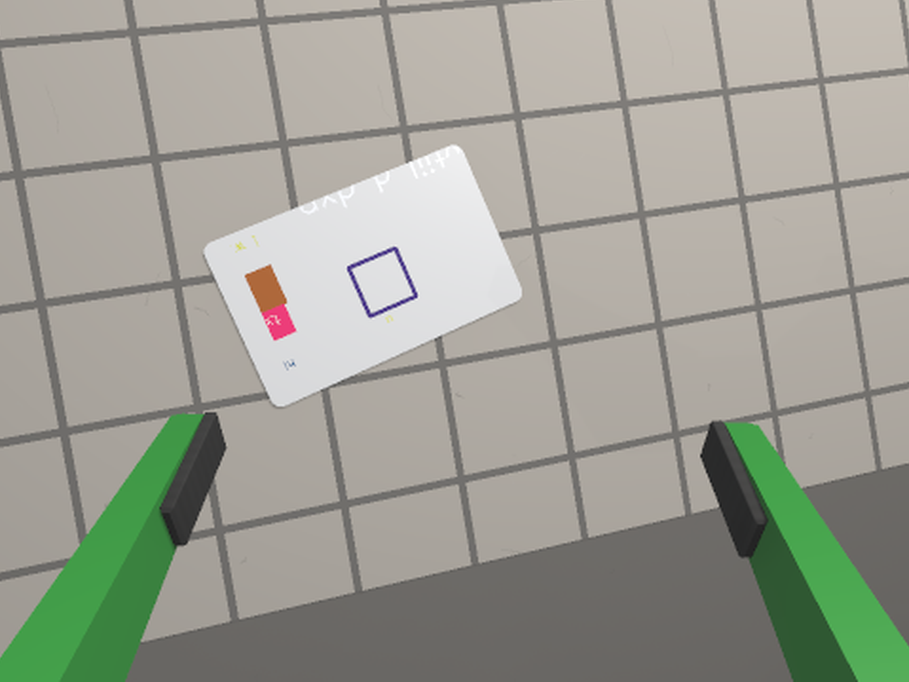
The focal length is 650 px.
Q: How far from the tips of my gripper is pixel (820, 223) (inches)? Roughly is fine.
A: 7in
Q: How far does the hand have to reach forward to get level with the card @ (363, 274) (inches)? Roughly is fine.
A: 4in
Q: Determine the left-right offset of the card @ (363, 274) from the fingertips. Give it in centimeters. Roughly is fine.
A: left by 3cm
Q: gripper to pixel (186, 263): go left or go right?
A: left
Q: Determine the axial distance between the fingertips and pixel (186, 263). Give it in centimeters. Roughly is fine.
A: 9cm
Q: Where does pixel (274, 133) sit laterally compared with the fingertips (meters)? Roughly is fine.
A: left by 0.06m
